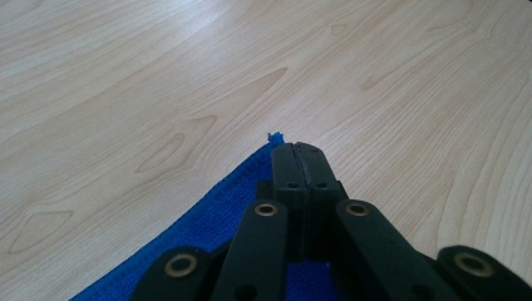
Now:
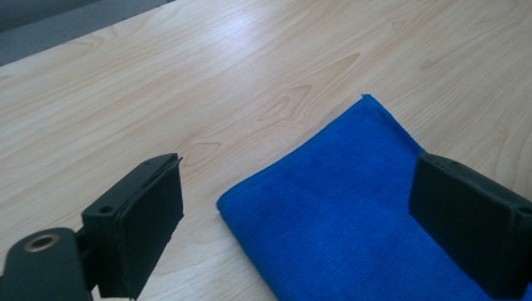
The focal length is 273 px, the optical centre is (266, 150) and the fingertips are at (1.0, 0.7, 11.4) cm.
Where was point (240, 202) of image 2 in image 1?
out of view
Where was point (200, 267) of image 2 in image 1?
out of view
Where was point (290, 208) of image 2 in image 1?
out of view
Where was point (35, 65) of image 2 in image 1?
out of view
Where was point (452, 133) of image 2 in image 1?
[391, 180]
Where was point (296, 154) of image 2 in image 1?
[167, 236]
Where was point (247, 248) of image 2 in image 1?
out of view
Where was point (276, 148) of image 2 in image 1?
[155, 216]
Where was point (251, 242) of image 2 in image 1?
out of view
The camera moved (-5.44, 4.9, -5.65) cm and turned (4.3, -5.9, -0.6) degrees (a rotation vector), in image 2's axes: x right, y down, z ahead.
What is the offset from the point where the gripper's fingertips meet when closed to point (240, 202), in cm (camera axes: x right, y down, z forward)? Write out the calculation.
In image 1: out of view, so can't triangulate
Depth by eye ≈ 17.0 cm
Right of the camera = (x − centre x) × depth ÷ focal length = (240 − 266) × 17.0 ÷ 273 = -1.6 cm
Down from the camera = (y − centre y) × depth ÷ focal length = (202 − 150) × 17.0 ÷ 273 = 3.2 cm
Offset = (right, down, depth) − fingertips = (-1.6, 3.2, 17.0) − (1.0, 0.7, 11.4) = (-2.6, 2.5, 5.6) cm
Between the fingers? no
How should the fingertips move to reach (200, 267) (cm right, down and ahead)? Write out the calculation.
In image 1: out of view, so can't triangulate
Depth by eye ≈ 16.5 cm
Right of the camera = (x − centre x) × depth ÷ focal length = (200 − 266) × 16.5 ÷ 273 = -4.0 cm
Down from the camera = (y − centre y) × depth ÷ focal length = (267 − 150) × 16.5 ÷ 273 = 7.1 cm
Offset = (right, down, depth) − fingertips = (-4.0, 7.1, 16.5) − (1.0, 0.7, 11.4) = (-5.0, 6.4, 5.1) cm
Between the fingers? no
